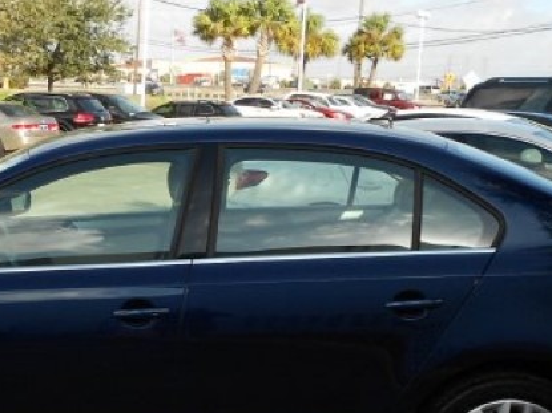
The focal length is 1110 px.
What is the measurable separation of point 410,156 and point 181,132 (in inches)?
35.1

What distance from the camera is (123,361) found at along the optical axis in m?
4.00

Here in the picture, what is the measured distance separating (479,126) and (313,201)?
5792 mm

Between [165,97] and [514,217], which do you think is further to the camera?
[165,97]

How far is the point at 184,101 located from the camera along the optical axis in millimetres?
32792

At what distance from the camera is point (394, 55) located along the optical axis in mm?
71239

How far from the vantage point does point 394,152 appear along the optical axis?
4.37 m

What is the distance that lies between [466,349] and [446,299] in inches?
7.7

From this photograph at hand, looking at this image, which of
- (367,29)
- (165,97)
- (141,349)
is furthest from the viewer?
(367,29)

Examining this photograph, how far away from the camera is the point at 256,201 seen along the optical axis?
13.9ft

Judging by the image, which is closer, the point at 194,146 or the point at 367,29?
the point at 194,146

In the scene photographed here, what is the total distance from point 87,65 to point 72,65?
2.40 feet

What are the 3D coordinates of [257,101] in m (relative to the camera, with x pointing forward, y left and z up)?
(37.22, 0.64, 3.50)

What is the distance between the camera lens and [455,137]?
9.64m

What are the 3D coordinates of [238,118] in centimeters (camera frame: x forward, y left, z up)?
(484, 16, 38)

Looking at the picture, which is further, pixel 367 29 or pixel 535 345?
pixel 367 29

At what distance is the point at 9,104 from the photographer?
25.9 m

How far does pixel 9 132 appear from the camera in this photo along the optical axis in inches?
969

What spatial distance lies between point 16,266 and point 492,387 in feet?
5.96

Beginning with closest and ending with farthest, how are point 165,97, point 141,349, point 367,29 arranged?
point 141,349, point 165,97, point 367,29

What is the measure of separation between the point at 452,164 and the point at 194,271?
3.57 ft

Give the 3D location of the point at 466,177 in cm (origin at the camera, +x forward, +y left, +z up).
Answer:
(433, -72, 11)

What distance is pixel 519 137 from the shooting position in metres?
9.67
